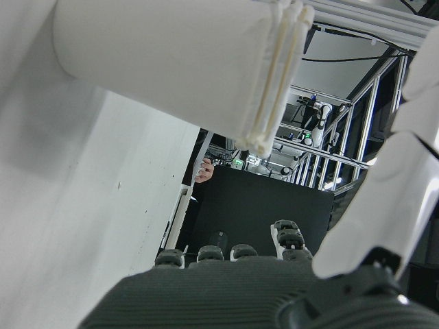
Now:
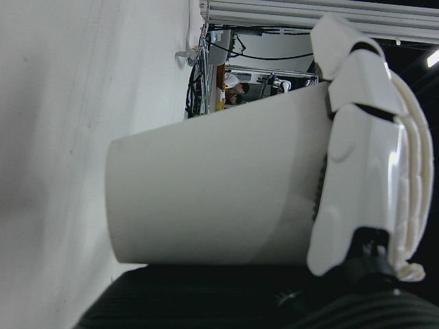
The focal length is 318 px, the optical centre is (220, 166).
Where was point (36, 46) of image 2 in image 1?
out of view
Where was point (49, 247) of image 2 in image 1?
[75, 101]
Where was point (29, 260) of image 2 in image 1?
[58, 96]
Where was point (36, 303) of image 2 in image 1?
[54, 142]
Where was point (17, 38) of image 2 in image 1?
out of view
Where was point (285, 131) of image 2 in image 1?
out of view
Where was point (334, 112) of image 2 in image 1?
on the gripper
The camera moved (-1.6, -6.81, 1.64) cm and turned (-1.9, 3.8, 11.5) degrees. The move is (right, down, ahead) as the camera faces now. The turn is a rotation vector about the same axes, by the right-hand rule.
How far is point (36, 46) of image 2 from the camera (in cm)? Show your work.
In image 1: out of view, so can't triangulate
Depth by eye ≈ 13.9 cm
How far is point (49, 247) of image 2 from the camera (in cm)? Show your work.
In image 1: (75, 101)
Lens distortion: small
With the camera's turn undone = (75, 101) rotated by (1.9, -3.8, -11.5) degrees = (36, 121)
Disparity in y = 121 - 247 = -126 px
Pixels from centre = 121 - 166 = -45 px
Depth = (focal length × move down - pixels from centre × move ahead) / disparity = (318 × (-6.81) - (-45) × 1.64) / (-126) = (-2165.58 - (-73.8)) / (-126) = -2091.78 / (-126) = 16.6 cm
